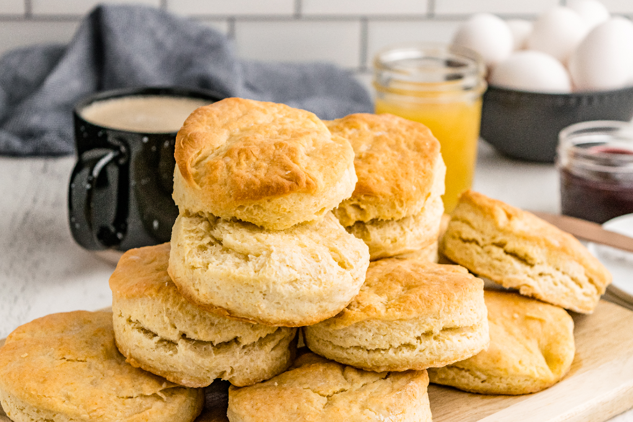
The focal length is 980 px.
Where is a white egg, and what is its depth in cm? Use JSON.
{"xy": [531, 74], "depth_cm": 64.5}
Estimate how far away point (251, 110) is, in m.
0.422
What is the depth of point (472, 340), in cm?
40.5
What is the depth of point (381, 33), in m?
0.801
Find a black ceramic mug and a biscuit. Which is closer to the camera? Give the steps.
Black ceramic mug: pixel (124, 177), depth ≈ 49.4 cm
Biscuit: pixel (267, 269), depth ≈ 37.3 cm
Compare the depths: 37.3 < 49.4
Closer to the camera: biscuit
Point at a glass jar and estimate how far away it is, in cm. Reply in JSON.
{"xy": [436, 101], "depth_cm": 57.5}
